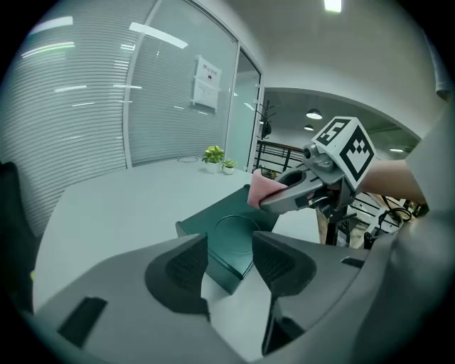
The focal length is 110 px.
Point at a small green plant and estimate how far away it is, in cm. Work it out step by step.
Position in the image: (214, 154)
Edge pixels: (204, 154), (223, 154)
Size in pixels = 223 - 204 = 19 px
True size: about 10.7 cm
Depth = focal length * true size / size in pixels = 110 * 10.7 / 19 = 61.9 cm
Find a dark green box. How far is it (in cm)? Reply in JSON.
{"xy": [229, 222], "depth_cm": 19.7}
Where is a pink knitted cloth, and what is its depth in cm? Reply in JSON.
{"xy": [261, 188], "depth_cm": 16.4}
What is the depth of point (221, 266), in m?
0.114
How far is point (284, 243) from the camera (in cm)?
6.1
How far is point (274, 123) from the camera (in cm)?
329.5
